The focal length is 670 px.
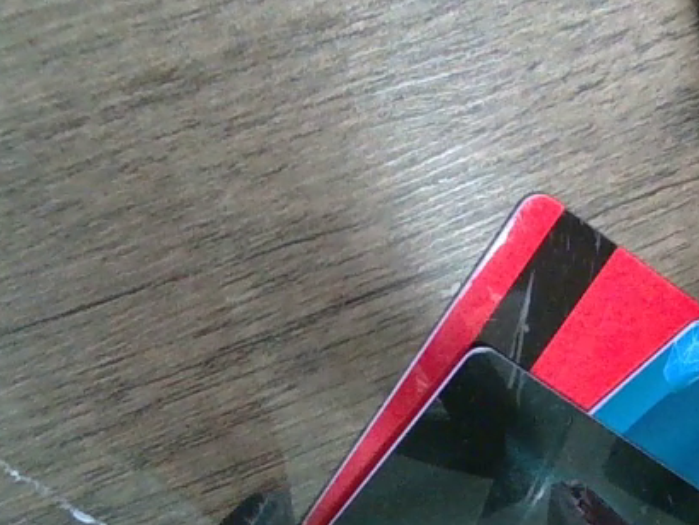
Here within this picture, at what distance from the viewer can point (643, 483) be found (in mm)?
107

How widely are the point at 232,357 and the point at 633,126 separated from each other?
0.061m

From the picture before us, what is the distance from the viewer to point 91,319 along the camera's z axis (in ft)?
0.266

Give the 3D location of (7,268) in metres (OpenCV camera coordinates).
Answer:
(-0.037, 0.001, 0.077)

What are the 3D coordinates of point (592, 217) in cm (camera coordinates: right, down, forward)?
(3.4, -0.6, 9.0)

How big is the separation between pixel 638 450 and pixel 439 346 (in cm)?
4.2

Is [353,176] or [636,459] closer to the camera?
[353,176]

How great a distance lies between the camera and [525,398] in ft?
0.316

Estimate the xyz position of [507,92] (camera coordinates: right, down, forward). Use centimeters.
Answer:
(2.0, -2.1, 8.2)

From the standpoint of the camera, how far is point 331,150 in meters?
0.080

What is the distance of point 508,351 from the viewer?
0.308 ft

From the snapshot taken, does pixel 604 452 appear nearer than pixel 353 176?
No

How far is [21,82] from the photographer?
0.072 m

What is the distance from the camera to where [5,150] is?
7.3cm

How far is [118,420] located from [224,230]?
28mm

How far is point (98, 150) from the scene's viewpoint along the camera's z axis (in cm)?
7.5

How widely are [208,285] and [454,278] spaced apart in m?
0.031

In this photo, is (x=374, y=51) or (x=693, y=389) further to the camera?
(x=693, y=389)

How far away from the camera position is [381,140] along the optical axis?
0.265 feet

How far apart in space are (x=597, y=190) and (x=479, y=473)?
0.148 feet

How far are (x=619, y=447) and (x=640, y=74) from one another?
0.058 metres
